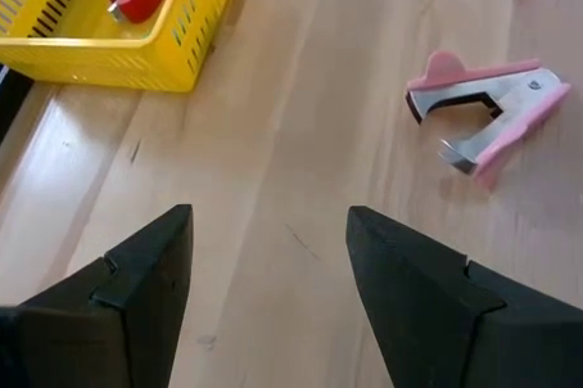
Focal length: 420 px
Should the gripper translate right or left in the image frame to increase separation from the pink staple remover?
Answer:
left
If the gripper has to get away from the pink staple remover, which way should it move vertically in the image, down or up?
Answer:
down
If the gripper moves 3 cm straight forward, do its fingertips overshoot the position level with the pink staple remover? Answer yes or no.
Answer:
no
